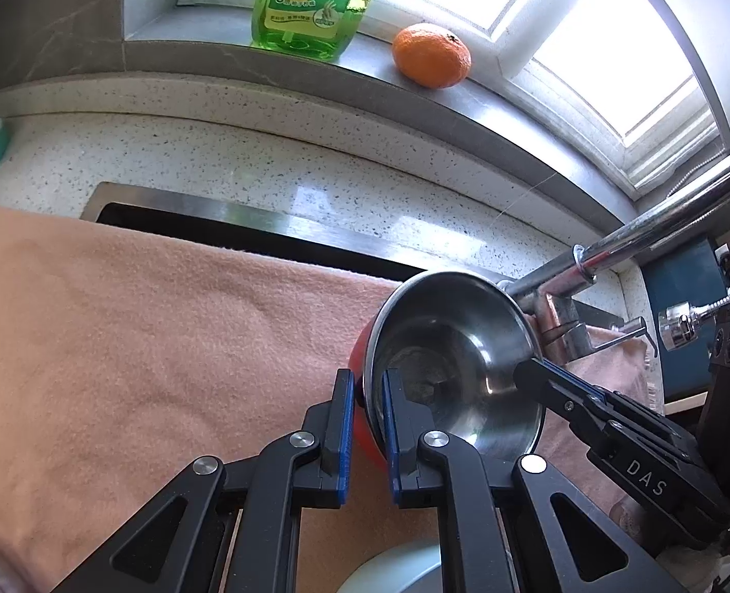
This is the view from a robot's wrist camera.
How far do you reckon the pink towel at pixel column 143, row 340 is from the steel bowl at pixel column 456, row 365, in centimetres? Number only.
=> 18.0
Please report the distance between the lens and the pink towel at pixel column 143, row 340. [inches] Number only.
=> 5.6
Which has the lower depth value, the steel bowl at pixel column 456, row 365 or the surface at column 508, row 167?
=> steel bowl at pixel column 456, row 365
